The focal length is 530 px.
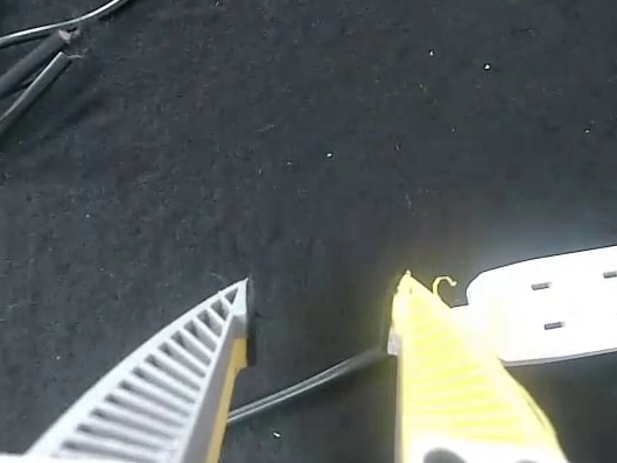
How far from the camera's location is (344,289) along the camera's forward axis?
0.182m

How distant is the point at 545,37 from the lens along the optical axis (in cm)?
22.5

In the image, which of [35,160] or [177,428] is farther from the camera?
[35,160]

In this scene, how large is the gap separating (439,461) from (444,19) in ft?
0.666

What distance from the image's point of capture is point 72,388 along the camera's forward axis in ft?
0.557

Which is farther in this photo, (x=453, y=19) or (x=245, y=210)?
(x=453, y=19)

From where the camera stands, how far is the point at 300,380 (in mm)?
171

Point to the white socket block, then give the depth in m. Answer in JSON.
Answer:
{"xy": [566, 303], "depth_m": 0.159}

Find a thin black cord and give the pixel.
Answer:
(309,385)

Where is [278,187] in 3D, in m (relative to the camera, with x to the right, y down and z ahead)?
(-0.011, -0.017, 0.198)

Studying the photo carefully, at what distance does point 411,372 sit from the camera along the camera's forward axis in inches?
3.77

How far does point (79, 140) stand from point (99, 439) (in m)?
0.154

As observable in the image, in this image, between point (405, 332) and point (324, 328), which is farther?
point (324, 328)

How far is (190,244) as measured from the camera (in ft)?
0.621

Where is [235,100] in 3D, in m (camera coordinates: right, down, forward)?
(-0.030, -0.053, 0.215)

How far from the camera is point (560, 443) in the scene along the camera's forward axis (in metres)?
0.161

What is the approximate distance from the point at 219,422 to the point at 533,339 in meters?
0.101

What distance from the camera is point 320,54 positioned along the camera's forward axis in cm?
22.4

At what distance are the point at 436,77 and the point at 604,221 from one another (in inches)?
3.31
